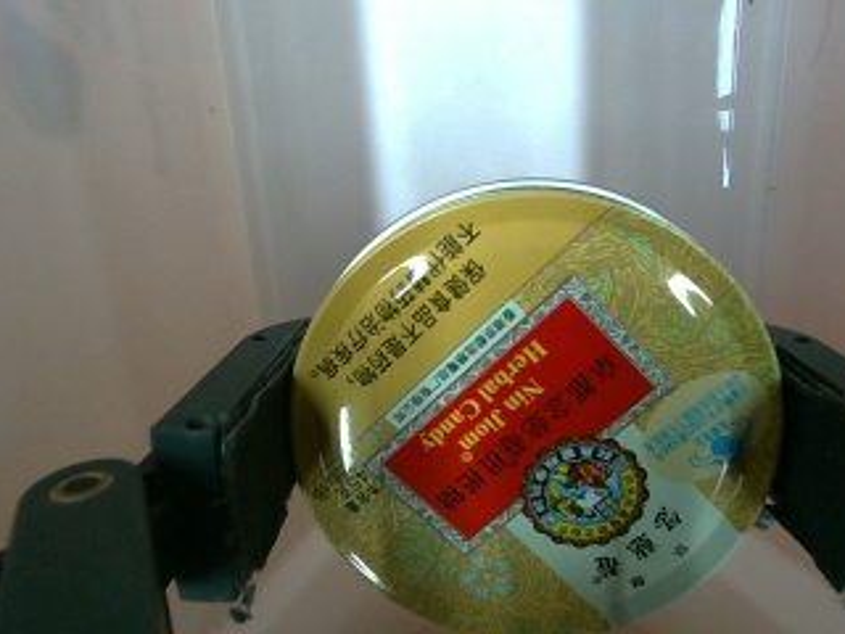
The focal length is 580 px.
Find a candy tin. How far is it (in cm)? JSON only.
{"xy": [537, 376], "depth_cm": 7.1}
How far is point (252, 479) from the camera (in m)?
0.063
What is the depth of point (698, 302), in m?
0.068
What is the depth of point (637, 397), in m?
0.071
